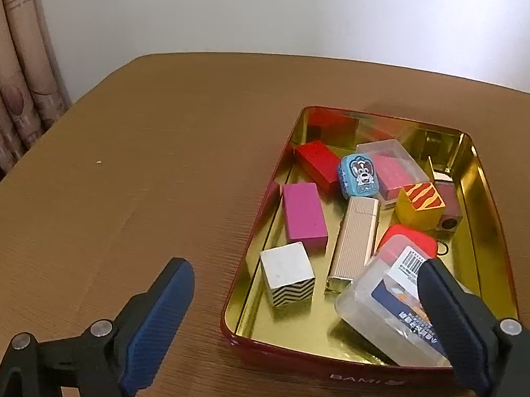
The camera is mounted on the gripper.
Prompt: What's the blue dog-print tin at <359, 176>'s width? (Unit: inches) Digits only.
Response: 1.3

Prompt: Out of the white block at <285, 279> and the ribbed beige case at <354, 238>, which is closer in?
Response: white block

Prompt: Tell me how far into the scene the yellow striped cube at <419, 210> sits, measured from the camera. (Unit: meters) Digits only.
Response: 0.234

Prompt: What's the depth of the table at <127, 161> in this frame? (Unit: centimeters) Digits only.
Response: 32.4

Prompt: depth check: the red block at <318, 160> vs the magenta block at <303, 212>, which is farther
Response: red block

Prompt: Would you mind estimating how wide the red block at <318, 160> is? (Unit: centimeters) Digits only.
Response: 3.3

